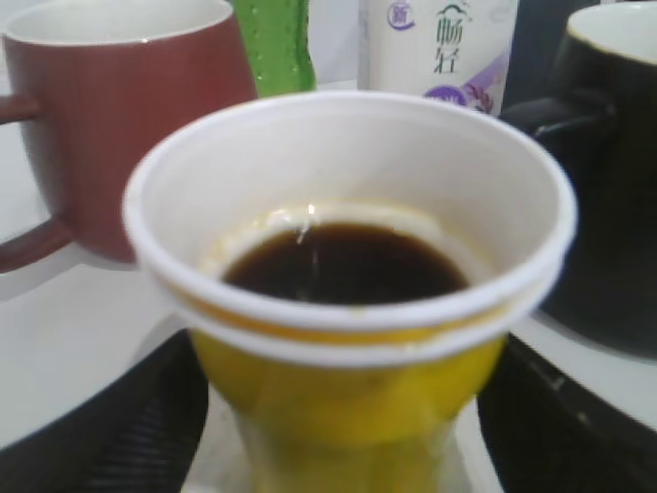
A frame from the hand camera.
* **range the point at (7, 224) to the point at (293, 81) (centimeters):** 15
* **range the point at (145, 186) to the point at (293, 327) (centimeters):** 4
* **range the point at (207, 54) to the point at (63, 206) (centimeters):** 8
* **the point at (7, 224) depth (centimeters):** 22
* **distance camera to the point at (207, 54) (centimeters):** 16
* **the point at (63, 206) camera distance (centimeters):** 18
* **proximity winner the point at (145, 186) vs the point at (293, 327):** point at (293, 327)
